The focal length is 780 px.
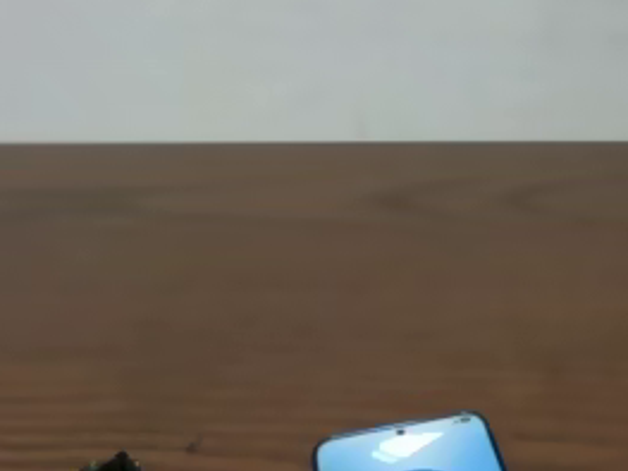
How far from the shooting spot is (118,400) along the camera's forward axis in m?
0.383

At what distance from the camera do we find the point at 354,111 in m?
0.621

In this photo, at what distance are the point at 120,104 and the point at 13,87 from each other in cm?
7.8

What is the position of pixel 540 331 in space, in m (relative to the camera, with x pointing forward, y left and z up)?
(0.388, -0.117, -0.050)

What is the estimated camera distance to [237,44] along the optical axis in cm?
61.0

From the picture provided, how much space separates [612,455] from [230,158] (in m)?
0.383

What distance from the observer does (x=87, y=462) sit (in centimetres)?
35.0

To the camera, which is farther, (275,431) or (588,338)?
(588,338)

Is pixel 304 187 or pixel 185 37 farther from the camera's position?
pixel 185 37

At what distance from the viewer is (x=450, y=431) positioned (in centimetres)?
32.7

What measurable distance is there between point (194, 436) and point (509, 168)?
0.312 meters

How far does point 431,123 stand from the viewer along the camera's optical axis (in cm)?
61.7

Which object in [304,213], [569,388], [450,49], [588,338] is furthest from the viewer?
[450,49]

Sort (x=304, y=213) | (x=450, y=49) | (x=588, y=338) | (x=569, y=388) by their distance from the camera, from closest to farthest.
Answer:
(x=569, y=388), (x=588, y=338), (x=304, y=213), (x=450, y=49)

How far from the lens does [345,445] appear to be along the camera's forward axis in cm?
33.0

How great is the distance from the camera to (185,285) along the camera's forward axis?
46.4 cm

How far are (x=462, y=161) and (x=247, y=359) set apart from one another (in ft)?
0.833

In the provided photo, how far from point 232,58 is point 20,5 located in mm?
151

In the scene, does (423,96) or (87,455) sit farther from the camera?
(423,96)

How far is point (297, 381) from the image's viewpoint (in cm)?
37.9

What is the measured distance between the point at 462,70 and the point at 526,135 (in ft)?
0.245

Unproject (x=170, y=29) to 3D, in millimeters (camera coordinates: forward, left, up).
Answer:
(613, 100, 151)

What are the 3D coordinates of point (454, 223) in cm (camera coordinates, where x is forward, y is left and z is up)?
(49.4, -9.1, 0.8)
